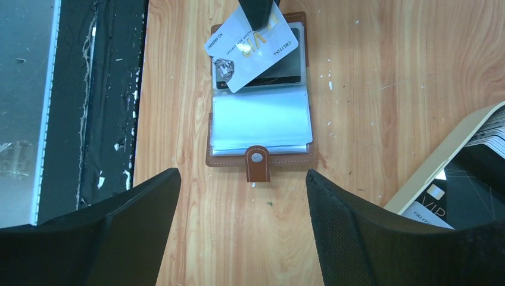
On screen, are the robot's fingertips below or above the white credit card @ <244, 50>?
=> below
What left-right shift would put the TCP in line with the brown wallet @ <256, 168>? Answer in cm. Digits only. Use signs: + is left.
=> -1
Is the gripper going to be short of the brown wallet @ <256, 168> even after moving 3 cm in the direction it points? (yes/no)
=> yes
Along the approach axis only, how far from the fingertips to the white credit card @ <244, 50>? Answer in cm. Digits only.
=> 12
